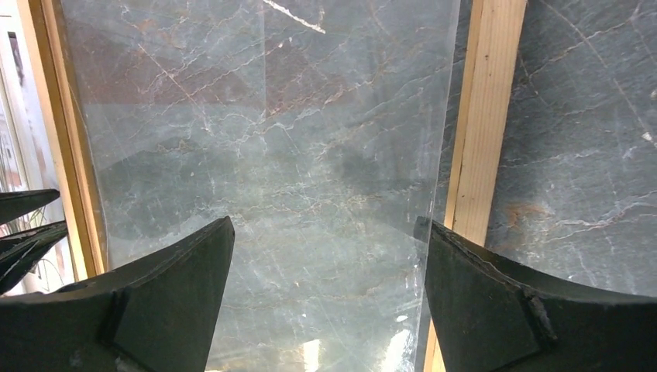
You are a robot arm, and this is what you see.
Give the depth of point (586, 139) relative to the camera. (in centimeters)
I'd estimate 14.1 centimeters.
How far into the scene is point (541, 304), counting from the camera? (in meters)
About 0.063 meters.
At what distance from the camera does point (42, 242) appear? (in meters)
It's about 0.288 meters away.
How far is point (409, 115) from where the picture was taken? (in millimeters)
Point (409, 115) sits about 169 millimeters away.
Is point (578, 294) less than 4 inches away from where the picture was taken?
yes
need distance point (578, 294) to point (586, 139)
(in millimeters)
Around 103 millimeters.
